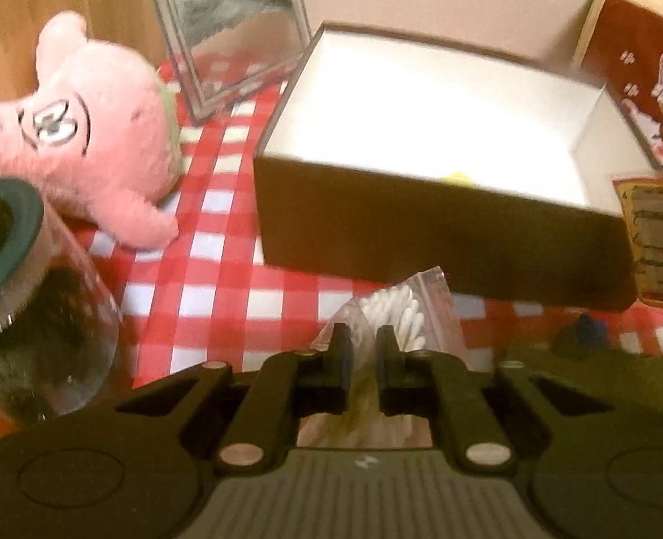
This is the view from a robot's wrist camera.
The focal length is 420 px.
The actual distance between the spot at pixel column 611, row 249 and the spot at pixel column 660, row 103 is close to 27.1 centimetres.
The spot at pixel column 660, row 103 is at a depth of 35.8 centimetres.
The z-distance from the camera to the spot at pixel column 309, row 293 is 33.8 centimetres.
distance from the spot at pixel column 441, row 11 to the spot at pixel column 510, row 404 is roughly 61.4 centimetres
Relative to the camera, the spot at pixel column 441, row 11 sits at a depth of 52.2 centimetres.
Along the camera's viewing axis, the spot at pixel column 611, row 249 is 26.6 centimetres out.
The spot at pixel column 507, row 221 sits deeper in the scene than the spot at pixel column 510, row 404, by 18.4 centimetres.
